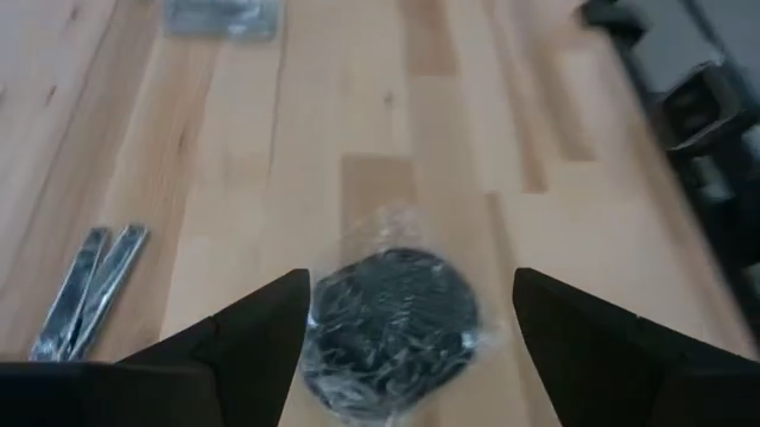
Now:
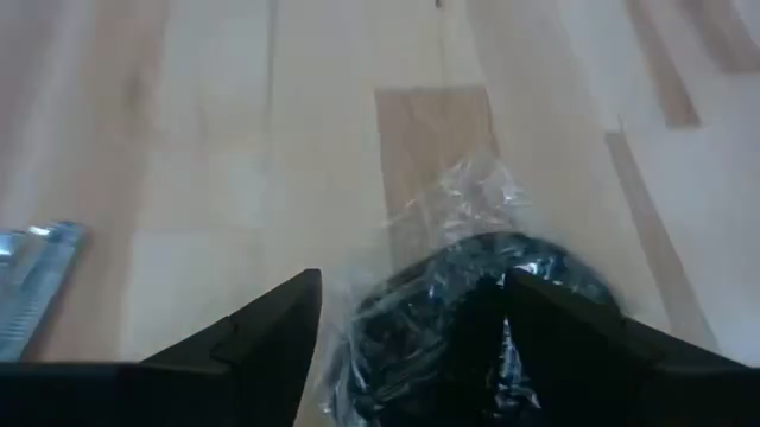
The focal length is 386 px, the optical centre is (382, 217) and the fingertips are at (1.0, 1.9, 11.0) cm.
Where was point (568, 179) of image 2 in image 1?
[455, 220]
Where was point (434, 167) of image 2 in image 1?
[372, 205]
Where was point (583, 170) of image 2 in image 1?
[466, 215]
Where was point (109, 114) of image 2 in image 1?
[166, 157]
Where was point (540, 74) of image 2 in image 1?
[448, 152]
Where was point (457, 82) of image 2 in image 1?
[395, 153]
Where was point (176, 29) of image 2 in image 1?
[213, 102]
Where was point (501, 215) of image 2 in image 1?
[409, 237]
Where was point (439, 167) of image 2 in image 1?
[376, 205]
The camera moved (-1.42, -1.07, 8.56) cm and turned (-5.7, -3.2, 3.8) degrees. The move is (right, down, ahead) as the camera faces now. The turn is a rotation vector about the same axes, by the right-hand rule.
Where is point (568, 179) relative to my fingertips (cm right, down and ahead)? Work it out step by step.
Match in image 1: (455, 220)
Lens distortion: small
Without the rotation = (455, 220) rotated by (5.7, 3.2, -3.8) degrees = (477, 176)
Shift in x = 477 - 568 = -91 px
Pixels from centre = 477 - 382 = 95 px
Depth = (focal length × move right - pixels from centre × move ahead) / shift = (386 × (-1.42) - 95 × 8.56) / (-91) = (-548.12 - 813.2) / (-91) = -1361.32 / (-91) = 15.0 cm
Right of the camera = (x - centre x) × depth / focal length = (568 - 382) × 15.0 / 386 = 7.2 cm
Down from the camera = (y - centre y) × depth / focal length = (179 - 217) × 15.0 / 386 = -1.5 cm
From the fingertips = (right, down, depth) - fingertips = (7.2, -1.5, 15.0) - (1.0, 1.9, 11.0) = (6.2, -3.4, 4.0) cm
Between the fingers? no
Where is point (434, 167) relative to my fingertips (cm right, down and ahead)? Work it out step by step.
Match in image 1: (372, 205)
Lens distortion: small
Without the rotation = (372, 205) rotated by (5.7, 3.2, -3.8) degrees = (392, 166)
Shift in x = 392 - 434 = -42 px
Pixels from centre = 392 - 382 = 10 px
Depth = (focal length × move right - pixels from centre × move ahead) / shift = (386 × (-1.42) - 10 × 8.56) / (-42) = (-548.12 - 85.6) / (-42) = -633.72 / (-42) = 15.1 cm
Right of the camera = (x - centre x) × depth / focal length = (434 - 382) × 15.1 / 386 = 2.0 cm
Down from the camera = (y - centre y) × depth / focal length = (167 - 217) × 15.1 / 386 = -2.0 cm
From the fingertips = (right, down, depth) - fingertips = (2.0, -2.0, 15.1) - (1.0, 1.9, 11.0) = (1.0, -3.9, 4.1) cm
Between the fingers? no
